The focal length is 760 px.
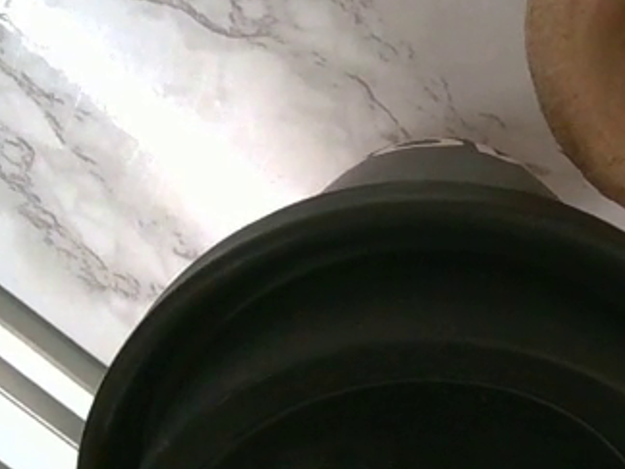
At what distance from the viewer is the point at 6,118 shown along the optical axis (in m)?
0.203

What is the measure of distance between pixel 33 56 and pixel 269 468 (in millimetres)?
147

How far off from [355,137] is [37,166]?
8.2 cm

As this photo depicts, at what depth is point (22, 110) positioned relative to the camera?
20.2cm

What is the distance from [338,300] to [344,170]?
11.1 centimetres

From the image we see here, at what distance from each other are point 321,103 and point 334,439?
12.0 cm

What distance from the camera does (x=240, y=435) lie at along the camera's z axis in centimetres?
8.1

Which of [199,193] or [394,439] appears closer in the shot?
[394,439]

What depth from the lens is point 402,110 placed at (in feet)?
0.609

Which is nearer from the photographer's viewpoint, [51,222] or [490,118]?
[490,118]

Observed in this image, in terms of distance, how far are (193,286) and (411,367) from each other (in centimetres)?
3.0

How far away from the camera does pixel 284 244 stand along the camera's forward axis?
8.9 cm

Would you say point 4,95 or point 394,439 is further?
point 4,95

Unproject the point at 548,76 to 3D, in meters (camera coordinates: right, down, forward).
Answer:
(0.041, -0.027, 0.128)

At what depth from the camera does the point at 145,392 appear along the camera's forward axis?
9.6cm

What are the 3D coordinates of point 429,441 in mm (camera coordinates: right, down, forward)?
(12, 22, 79)

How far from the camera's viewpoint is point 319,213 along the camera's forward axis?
0.089 metres

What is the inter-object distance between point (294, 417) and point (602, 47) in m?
0.092

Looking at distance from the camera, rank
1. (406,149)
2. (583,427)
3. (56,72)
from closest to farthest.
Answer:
(583,427) → (406,149) → (56,72)

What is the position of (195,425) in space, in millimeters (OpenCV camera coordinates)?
(-12, 20, 81)

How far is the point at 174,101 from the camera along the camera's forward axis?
0.638 feet

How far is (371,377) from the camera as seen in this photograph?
7.6 cm

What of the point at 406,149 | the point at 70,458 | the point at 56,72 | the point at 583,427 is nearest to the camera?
the point at 583,427
